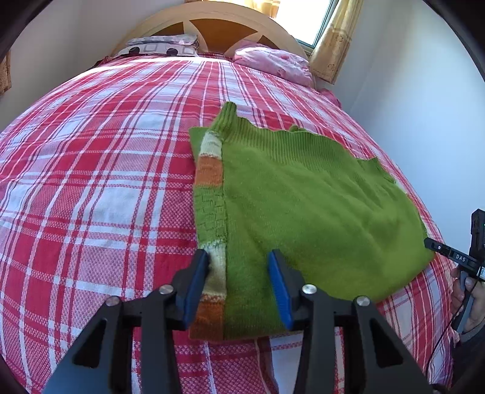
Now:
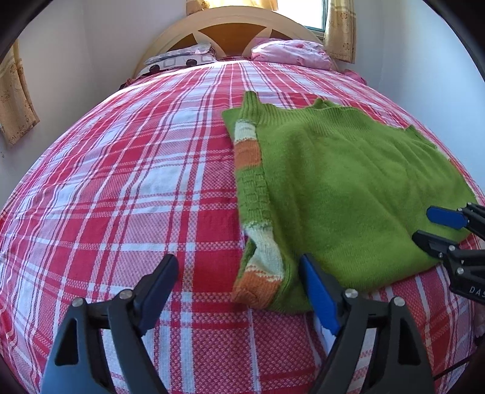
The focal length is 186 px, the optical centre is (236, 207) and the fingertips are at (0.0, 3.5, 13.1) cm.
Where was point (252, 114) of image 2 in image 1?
[223, 129]
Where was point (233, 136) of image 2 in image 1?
[198, 152]
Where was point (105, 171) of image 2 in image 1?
[58, 176]
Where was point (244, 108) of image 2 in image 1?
[218, 120]
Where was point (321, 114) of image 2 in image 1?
[291, 139]
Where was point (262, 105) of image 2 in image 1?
[236, 120]
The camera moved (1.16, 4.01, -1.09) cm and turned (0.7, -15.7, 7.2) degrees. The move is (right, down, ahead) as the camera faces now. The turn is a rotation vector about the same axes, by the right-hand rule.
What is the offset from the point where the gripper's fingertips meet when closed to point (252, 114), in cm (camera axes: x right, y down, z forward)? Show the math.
Match in image 1: (223, 129)
Lens distortion: too large to triangulate
Depth by eye ≈ 20.6 cm
Right of the camera ≈ 1.9 cm
Down from the camera ≈ -11.4 cm
From the fingertips = (right, down, depth) - fingertips = (1.9, -11.4, 20.6) - (0.0, 3.5, 13.1) = (1.9, -14.9, 7.5) cm
Between the fingers? no
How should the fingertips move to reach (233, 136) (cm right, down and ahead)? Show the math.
Match in image 1: (198, 152)
Lens distortion: too large to triangulate
Depth by eye ≈ 20.9 cm
Right of the camera ≈ -0.4 cm
Down from the camera ≈ -8.4 cm
From the fingertips = (right, down, depth) - fingertips = (-0.4, -8.4, 20.9) - (0.0, 3.5, 13.1) = (-0.4, -11.9, 7.8) cm
Between the fingers? no
